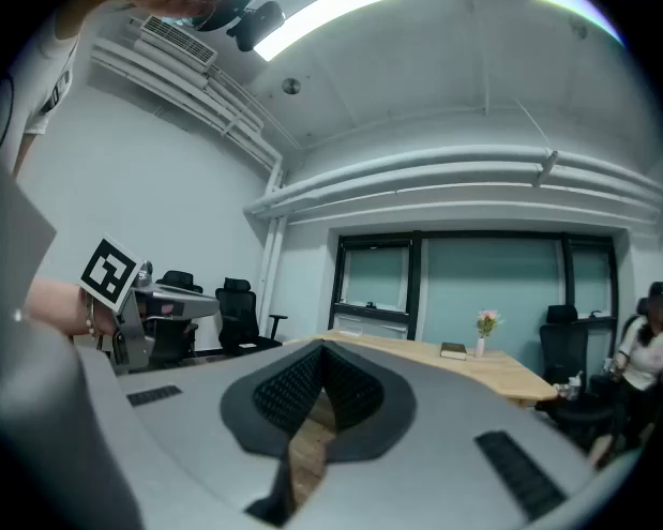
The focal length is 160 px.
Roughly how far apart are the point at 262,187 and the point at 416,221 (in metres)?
2.11

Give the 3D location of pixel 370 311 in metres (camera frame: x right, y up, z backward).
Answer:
(0.411, -0.493, -1.668)

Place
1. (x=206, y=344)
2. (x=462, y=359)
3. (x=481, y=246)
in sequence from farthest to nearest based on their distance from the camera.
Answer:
(x=206, y=344), (x=481, y=246), (x=462, y=359)

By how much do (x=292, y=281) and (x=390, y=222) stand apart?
129.7 cm

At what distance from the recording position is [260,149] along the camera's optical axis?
1.72 meters

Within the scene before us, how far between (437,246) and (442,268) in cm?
22.9

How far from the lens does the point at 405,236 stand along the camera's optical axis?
1618 millimetres

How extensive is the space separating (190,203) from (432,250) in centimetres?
261.2

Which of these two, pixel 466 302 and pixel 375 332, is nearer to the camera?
pixel 466 302

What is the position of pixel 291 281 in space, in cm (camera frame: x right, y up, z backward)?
(-49.0, -19.9, -195.9)

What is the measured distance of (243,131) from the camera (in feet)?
4.51

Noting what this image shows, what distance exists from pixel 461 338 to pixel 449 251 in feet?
2.84

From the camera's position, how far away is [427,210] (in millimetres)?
1294

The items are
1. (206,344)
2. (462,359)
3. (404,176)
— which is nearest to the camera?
(462,359)

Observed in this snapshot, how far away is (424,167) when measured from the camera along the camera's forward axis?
1027 mm

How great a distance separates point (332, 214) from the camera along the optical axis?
1.86 meters

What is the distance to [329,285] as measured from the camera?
1842mm

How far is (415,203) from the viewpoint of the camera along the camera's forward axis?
1401 millimetres

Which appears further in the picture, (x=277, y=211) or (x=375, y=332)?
(x=277, y=211)

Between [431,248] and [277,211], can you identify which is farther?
[277,211]

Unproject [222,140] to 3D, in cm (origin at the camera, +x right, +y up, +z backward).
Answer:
(-139.7, 158.8, -151.9)

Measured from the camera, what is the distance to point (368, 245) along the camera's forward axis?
1.81 metres

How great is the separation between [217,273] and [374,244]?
1.83m
